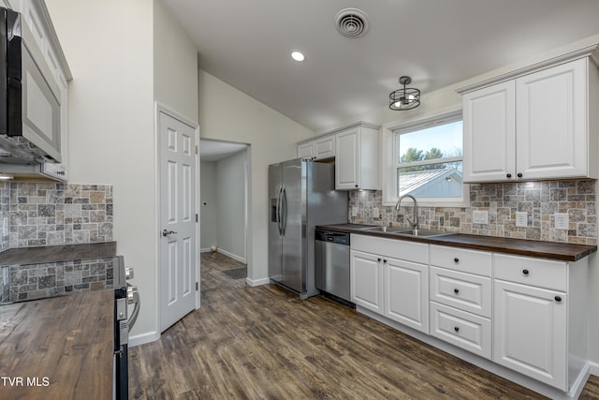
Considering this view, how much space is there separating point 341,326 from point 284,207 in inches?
65.3

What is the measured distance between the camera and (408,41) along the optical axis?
247 cm

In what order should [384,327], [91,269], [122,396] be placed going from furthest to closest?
1. [384,327]
2. [91,269]
3. [122,396]

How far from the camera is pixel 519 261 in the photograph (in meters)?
1.90

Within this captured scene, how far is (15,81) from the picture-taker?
874 millimetres

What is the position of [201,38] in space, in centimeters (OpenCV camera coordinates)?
(-105, -173, 313)

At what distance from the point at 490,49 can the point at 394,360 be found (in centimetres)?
258

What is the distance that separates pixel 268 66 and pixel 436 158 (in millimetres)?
2142

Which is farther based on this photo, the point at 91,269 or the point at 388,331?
the point at 388,331

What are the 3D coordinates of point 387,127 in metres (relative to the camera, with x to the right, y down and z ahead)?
(1.06, -0.86, 3.48)

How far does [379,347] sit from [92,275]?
216 cm

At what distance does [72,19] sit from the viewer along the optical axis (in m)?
2.29

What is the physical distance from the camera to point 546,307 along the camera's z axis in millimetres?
1783

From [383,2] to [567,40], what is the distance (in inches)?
53.2

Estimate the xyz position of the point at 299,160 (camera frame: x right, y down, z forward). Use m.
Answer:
(0.01, -0.48, 3.57)

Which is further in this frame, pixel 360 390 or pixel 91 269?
pixel 360 390

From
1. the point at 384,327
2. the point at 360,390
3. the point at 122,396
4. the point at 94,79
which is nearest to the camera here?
the point at 122,396

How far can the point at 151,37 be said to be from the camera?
2.57m

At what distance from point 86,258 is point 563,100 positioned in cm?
316

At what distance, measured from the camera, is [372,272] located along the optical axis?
2.96m

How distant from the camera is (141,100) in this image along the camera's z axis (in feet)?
8.38

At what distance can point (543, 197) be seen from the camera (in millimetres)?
2230

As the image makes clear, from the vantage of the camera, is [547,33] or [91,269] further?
[547,33]
